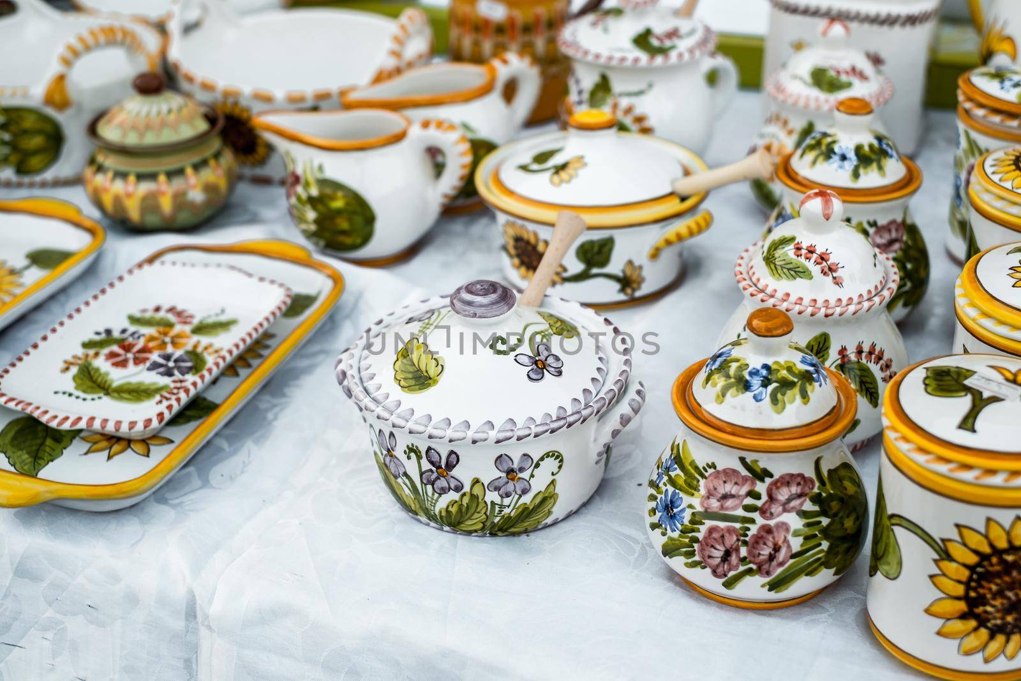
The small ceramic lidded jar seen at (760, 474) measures 4 in across.
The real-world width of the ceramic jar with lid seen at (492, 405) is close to 6 in.
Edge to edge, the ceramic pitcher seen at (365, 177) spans 6 in.
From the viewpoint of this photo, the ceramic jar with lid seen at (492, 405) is 31 in away.
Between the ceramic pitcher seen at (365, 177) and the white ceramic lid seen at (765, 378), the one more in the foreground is the white ceramic lid.
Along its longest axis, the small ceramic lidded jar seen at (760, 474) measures 6 in.
